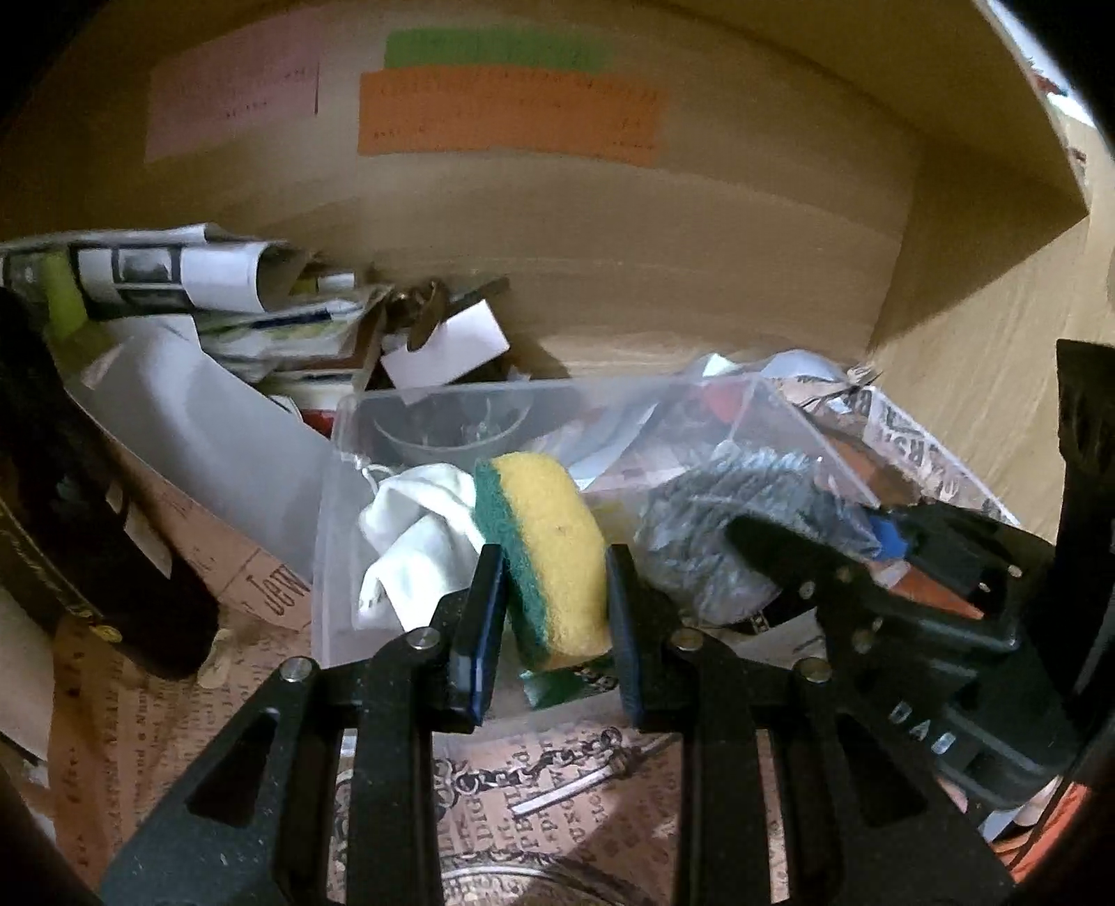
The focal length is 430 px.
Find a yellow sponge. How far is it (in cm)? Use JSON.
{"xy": [532, 511], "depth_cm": 11.5}
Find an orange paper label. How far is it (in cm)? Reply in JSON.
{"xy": [416, 108], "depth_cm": 19.5}
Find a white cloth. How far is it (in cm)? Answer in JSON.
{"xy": [419, 527], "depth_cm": 13.5}
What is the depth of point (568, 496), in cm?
12.2
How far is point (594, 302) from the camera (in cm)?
31.8
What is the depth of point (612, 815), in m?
0.127
